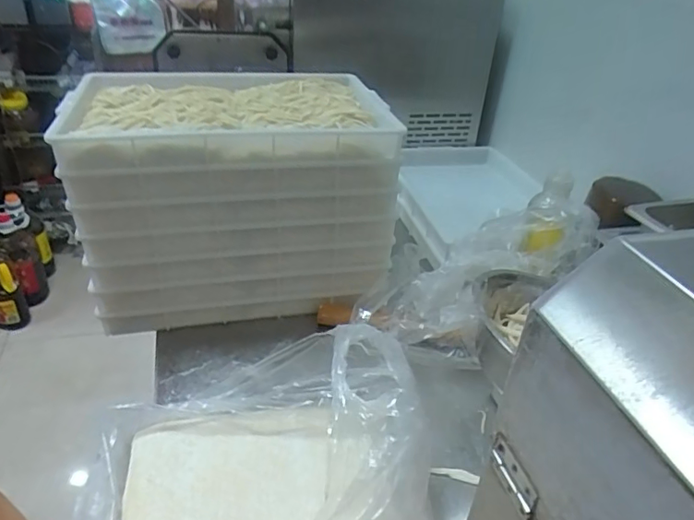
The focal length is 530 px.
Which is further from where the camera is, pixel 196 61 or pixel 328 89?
pixel 196 61

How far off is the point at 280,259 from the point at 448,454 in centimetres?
33.8

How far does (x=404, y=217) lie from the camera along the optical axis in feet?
3.552

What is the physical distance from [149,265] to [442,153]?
800 millimetres

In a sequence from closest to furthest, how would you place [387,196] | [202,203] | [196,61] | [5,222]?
[202,203] < [387,196] < [196,61] < [5,222]

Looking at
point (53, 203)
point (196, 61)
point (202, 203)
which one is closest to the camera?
point (202, 203)

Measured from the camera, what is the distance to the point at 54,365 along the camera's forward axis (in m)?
1.783

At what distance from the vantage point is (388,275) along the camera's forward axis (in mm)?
828

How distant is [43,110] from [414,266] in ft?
5.286

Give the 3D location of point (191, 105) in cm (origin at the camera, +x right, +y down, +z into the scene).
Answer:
(-21.1, -20.9, 71.4)

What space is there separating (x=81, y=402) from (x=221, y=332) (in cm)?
113.7

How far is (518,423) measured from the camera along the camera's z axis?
0.321 meters

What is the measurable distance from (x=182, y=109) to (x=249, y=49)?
0.936 feet

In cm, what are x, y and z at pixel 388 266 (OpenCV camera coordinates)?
(6.6, 1.1, 83.1)

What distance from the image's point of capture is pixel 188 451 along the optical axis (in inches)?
22.78

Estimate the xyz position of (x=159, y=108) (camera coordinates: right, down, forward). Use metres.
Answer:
(-0.258, -0.208, 0.724)

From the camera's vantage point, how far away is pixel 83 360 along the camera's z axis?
1.818 metres

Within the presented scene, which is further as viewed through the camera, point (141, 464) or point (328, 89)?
point (328, 89)

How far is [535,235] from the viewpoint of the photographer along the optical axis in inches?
30.74

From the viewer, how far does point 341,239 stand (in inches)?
30.03

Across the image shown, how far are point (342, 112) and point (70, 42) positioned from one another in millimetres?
1465

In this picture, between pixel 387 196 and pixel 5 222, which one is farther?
pixel 5 222

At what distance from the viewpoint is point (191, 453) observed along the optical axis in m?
0.578
